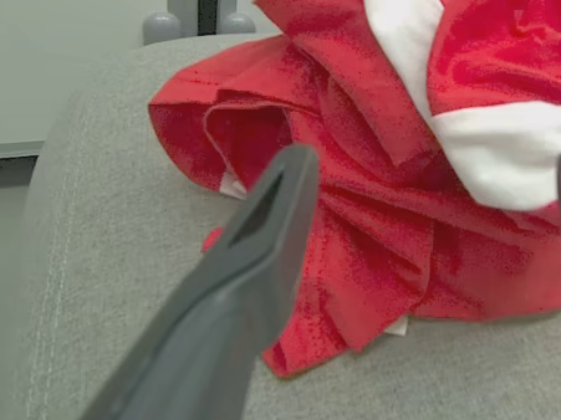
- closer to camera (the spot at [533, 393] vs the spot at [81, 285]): spot at [533, 393]
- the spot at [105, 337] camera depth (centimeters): 25.9
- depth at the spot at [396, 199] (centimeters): 20.7
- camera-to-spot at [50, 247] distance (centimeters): 31.6
